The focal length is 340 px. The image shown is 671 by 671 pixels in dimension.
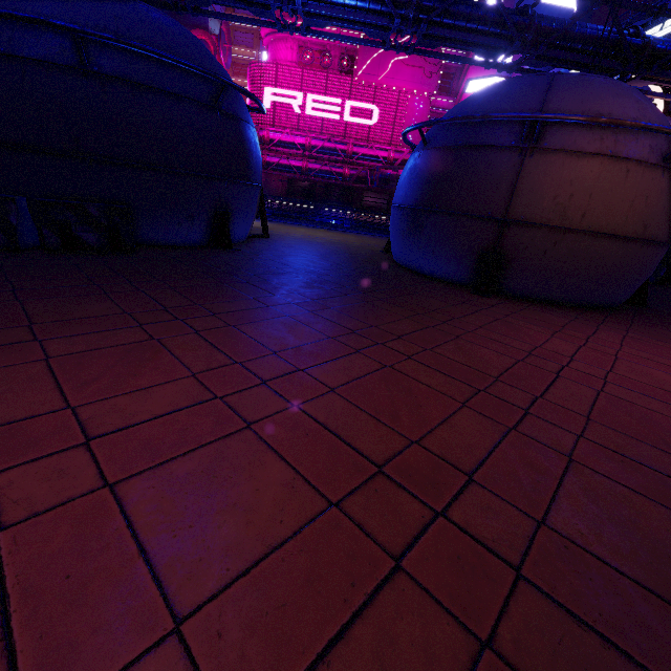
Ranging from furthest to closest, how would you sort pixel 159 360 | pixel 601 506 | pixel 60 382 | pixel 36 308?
pixel 36 308 > pixel 159 360 > pixel 60 382 > pixel 601 506

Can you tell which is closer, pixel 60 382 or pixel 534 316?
pixel 60 382

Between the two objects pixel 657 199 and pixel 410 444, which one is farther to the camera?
pixel 657 199

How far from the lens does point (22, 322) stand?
348cm

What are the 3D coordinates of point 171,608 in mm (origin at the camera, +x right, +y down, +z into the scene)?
(-664, 1105, 1357)

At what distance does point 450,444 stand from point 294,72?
4748 centimetres

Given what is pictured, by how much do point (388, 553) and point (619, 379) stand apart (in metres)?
4.27

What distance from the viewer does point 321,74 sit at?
3841cm

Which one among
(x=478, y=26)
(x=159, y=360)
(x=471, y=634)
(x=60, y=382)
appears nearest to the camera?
(x=471, y=634)

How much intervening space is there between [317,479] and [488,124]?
898 centimetres

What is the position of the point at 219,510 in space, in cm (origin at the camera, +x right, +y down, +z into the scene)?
(-62, 93, 180)

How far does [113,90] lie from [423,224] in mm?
7343

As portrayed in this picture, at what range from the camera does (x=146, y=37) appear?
7008 millimetres

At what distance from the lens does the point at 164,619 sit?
132 cm

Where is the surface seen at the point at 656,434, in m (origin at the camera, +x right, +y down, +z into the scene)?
(3.01, 0.93, 3.14)

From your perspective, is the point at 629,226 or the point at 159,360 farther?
the point at 629,226

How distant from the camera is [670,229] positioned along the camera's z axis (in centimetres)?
780

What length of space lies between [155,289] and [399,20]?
1527 cm

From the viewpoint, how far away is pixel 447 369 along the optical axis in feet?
12.6

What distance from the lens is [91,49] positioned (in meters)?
6.45

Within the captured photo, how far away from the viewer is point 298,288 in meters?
6.22

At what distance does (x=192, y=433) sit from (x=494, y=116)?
28.0 ft

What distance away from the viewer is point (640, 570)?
181 centimetres
